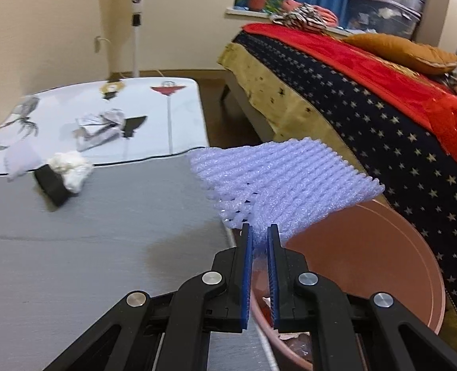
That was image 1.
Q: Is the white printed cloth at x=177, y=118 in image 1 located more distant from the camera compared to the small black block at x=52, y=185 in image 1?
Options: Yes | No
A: Yes
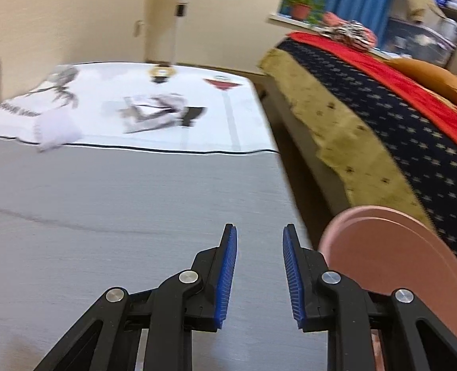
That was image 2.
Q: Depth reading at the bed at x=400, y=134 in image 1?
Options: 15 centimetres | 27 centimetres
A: 27 centimetres
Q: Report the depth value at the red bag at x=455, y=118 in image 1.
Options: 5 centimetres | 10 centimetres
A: 10 centimetres
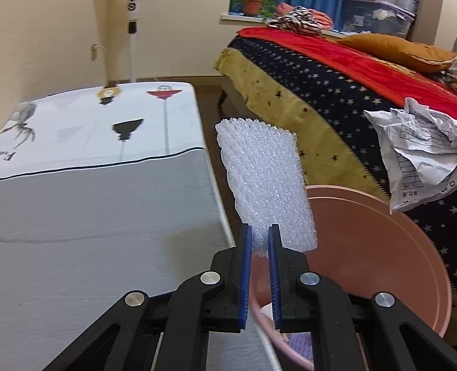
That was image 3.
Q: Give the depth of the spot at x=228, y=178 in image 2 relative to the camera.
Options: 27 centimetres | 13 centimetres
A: 27 centimetres
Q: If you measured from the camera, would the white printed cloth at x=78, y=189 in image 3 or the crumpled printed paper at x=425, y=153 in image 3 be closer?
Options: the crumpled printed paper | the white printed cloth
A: the crumpled printed paper
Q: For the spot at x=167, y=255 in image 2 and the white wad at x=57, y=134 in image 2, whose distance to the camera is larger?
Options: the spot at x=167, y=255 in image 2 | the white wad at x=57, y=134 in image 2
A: the white wad at x=57, y=134 in image 2
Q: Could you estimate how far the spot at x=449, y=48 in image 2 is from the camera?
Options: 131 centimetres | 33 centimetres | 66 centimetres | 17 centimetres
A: 131 centimetres
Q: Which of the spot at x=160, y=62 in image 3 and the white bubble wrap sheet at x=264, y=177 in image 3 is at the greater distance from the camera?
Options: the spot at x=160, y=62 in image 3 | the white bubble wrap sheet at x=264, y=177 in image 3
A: the spot at x=160, y=62 in image 3
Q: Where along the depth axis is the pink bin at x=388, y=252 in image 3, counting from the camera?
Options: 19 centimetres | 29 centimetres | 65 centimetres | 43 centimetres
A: 29 centimetres
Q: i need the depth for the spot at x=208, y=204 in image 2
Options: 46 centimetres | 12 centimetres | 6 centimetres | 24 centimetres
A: 24 centimetres
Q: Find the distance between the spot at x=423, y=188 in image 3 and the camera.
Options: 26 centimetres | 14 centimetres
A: 14 centimetres
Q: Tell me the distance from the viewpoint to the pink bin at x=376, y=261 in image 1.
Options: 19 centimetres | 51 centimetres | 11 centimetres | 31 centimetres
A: 31 centimetres
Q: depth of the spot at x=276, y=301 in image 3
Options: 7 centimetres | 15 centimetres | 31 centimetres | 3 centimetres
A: 7 centimetres
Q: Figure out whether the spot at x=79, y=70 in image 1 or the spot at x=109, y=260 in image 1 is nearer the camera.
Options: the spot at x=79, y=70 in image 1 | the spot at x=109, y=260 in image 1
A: the spot at x=109, y=260 in image 1
